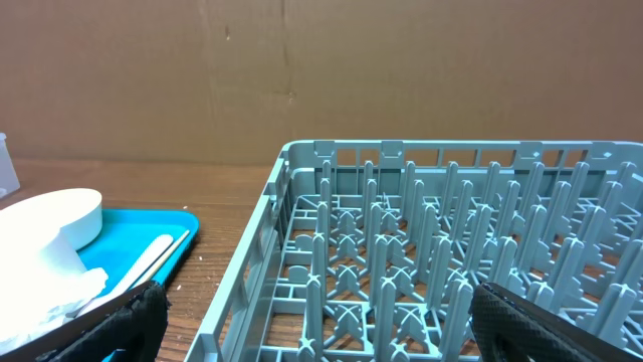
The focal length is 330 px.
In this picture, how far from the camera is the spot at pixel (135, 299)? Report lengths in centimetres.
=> 8.0 cm.
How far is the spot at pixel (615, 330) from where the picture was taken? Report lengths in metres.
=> About 0.202 m from the camera.
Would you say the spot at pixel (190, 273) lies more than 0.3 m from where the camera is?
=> yes
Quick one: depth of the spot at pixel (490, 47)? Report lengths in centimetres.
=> Estimated at 50.8 cm.
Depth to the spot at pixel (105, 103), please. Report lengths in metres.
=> Its depth is about 0.641 m.
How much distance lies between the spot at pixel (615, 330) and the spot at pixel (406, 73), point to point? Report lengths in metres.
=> Looks like 0.436 m.
